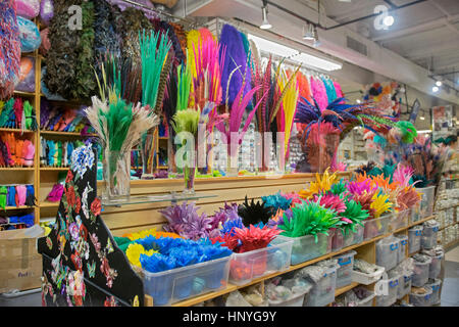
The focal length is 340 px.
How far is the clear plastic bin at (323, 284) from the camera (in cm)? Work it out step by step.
Opposite edges: (318, 265), (318, 306)
Actual size ~ 18.8 cm
Size in pixels = 306 - 265 = 41 px
Distance = focal length * actual size / size in pixels = 340 * 18.8 / 41 = 155.9 cm
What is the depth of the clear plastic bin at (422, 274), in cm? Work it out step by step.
Opposite edges: (421, 262), (418, 287)
Actual size ~ 19.4 cm
Size in pixels = sqrt((421 - 418)**2 + (287 - 262)**2) = 25 px
Distance = focal length * actual size / size in pixels = 340 * 19.4 / 25 = 263.8 cm
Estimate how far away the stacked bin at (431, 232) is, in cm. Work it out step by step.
Opposite edges: (430, 219), (429, 249)
Actual size ~ 23.7 cm
Size in pixels = sqrt((430 - 429)**2 + (249 - 219)**2) = 30 px
Distance = focal length * actual size / size in pixels = 340 * 23.7 / 30 = 268.6 cm
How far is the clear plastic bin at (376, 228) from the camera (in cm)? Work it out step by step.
Opposite edges: (363, 232), (392, 223)
Actual size ~ 17.6 cm
Size in pixels = sqrt((392 - 363)**2 + (232 - 223)**2) = 30 px
Distance = focal length * actual size / size in pixels = 340 * 17.6 / 30 = 199.5 cm
